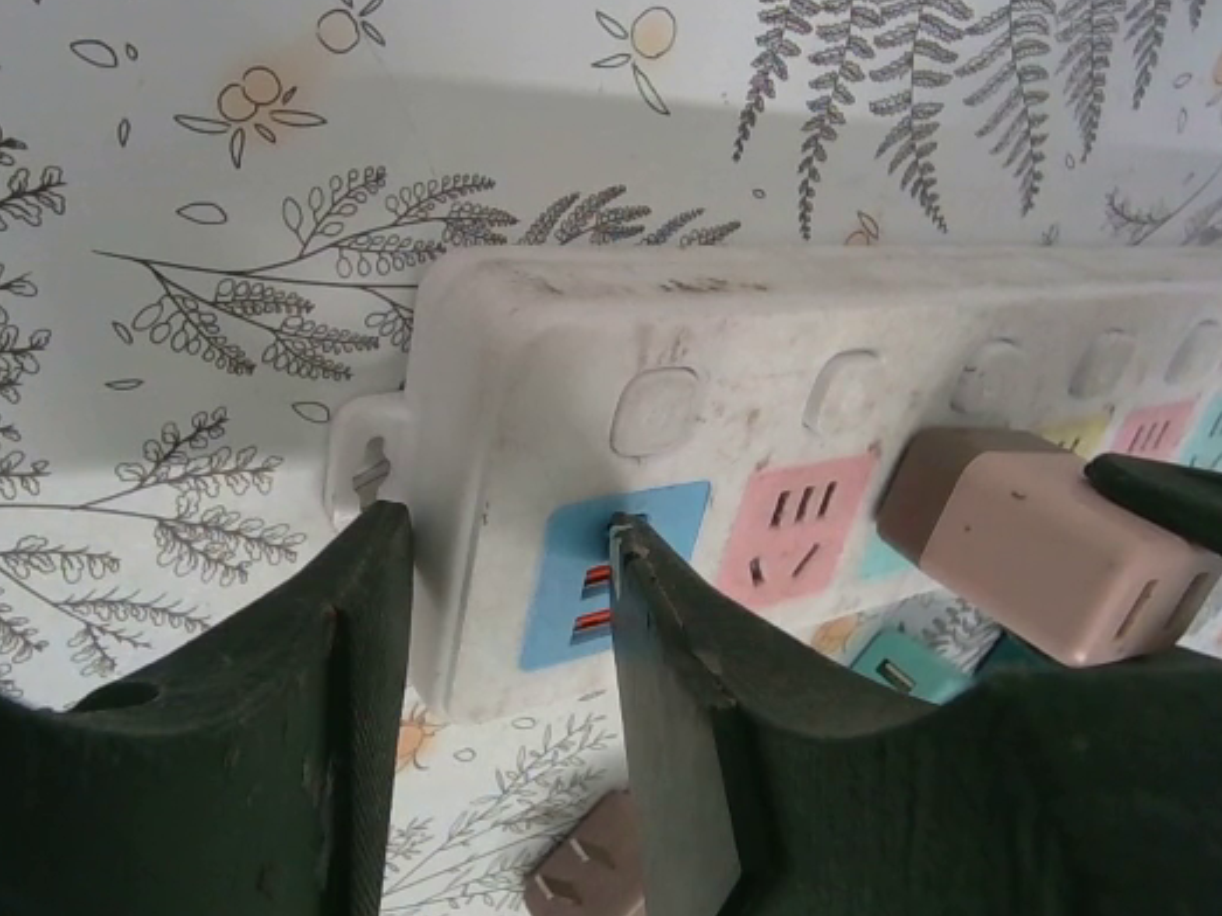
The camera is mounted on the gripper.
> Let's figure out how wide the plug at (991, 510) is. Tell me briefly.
The breadth of the plug at (991, 510) is about 2.9 centimetres.
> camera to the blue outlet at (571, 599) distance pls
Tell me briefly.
Seen from the camera, the blue outlet at (571, 599) lies at a depth of 15.4 centimetres.
